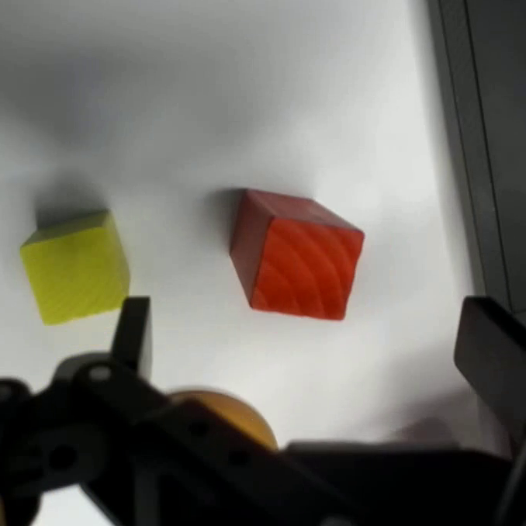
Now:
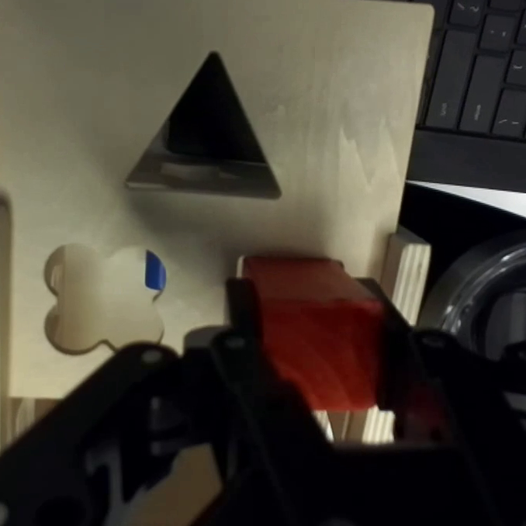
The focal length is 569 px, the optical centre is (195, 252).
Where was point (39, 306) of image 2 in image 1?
out of view
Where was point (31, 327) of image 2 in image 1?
out of view
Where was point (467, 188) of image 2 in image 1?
out of view
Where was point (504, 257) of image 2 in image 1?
out of view
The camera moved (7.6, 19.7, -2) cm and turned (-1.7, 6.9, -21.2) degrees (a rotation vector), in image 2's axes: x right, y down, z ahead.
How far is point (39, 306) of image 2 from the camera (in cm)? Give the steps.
Match in image 1: out of view, so can't triangulate
Depth by eye ≈ 17.3 cm
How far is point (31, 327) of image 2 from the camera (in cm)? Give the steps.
Match in image 1: out of view, so can't triangulate
Depth by eye ≈ 17.4 cm
